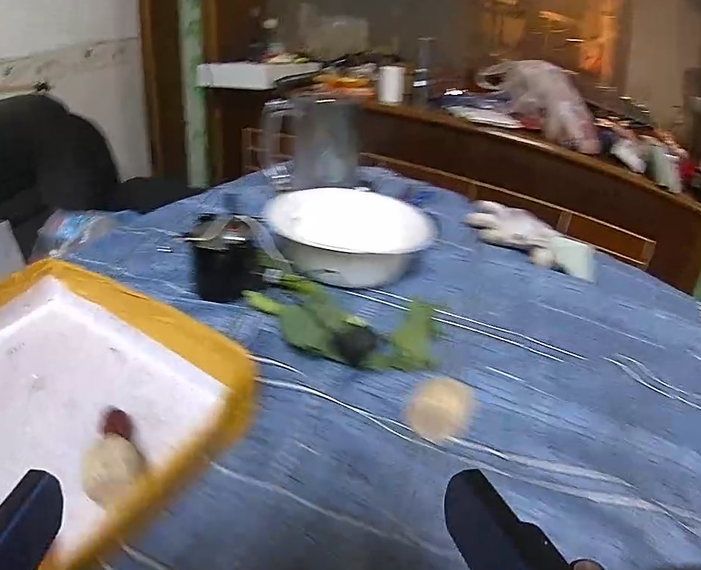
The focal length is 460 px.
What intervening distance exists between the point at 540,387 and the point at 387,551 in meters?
0.184

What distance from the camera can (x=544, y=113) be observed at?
0.822m

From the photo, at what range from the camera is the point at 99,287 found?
0.308 m

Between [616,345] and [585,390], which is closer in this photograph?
[585,390]

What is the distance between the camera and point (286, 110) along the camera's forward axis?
492 mm

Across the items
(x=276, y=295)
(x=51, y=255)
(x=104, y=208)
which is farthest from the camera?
(x=104, y=208)

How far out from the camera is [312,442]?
0.844 feet

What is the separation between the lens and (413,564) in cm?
19.8

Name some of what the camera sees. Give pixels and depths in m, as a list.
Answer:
- green leaves (332, 324): 0.325 m
- table (554, 450): 0.272 m

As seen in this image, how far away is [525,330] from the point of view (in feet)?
1.268

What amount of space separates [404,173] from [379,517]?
79.5 centimetres

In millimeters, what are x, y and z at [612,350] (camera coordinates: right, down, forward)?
(253, 52, 380)

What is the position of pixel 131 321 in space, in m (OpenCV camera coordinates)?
(-0.157, 0.024, 0.301)

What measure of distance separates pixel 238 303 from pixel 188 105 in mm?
1189

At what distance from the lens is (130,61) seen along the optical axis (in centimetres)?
131.5

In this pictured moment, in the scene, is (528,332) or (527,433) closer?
(527,433)

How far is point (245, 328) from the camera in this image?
33.7cm

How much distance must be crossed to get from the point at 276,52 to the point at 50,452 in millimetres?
1164
